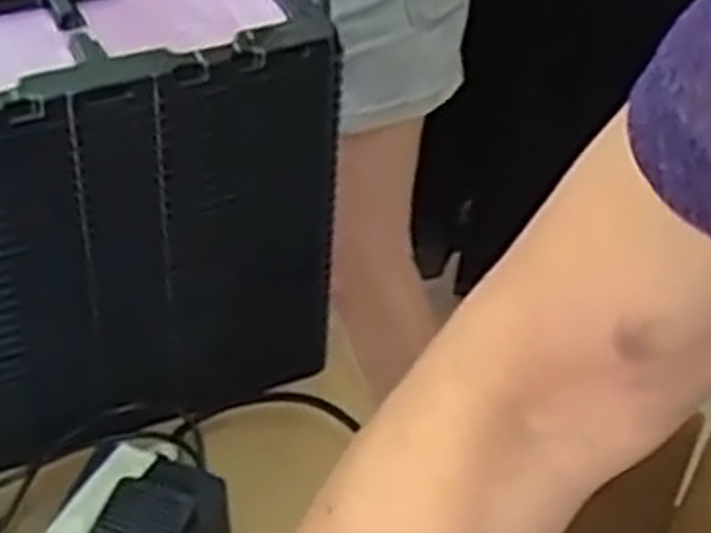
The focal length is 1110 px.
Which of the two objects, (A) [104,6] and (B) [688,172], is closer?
(B) [688,172]

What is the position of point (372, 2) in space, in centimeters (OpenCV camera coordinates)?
(1.3, -22.6, 95.6)

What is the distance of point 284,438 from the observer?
2.038 feet

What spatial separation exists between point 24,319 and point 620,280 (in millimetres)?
322

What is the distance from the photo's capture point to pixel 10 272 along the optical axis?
0.531m

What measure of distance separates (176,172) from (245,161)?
0.115 ft

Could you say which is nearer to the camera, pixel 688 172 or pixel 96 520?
pixel 688 172

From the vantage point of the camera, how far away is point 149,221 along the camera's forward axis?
0.545 meters

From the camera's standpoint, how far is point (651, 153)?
32.3cm

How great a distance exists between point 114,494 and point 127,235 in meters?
0.127

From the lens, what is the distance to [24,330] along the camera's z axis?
55.6 centimetres

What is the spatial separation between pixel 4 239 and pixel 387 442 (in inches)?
8.77

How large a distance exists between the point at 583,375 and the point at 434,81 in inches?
26.90

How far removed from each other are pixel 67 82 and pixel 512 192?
3.592 feet

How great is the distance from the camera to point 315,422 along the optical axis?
0.616 m

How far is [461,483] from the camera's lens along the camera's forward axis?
1.338 ft

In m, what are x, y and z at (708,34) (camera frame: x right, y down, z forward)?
(0.093, -0.062, 0.307)

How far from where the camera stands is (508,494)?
411 mm

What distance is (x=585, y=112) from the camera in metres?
1.509

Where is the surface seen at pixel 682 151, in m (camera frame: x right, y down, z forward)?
(0.088, -0.031, 0.312)
